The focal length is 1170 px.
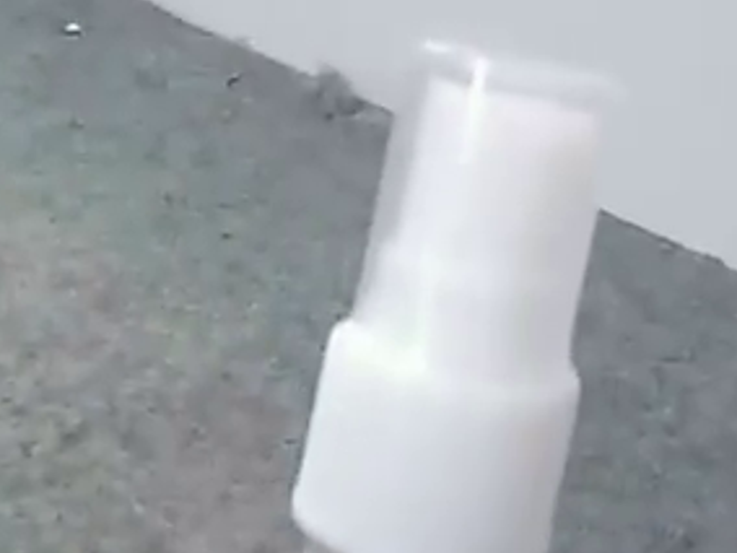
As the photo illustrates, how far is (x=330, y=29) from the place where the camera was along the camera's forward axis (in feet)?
2.394

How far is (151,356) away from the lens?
516 millimetres

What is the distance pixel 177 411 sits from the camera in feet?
1.621

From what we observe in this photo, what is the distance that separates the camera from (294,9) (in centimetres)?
74.0

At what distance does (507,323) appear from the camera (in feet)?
0.352

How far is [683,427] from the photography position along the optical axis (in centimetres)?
51.1

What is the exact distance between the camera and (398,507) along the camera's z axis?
0.107m

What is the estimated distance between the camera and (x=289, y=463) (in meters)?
0.468

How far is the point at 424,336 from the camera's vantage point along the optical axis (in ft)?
0.353
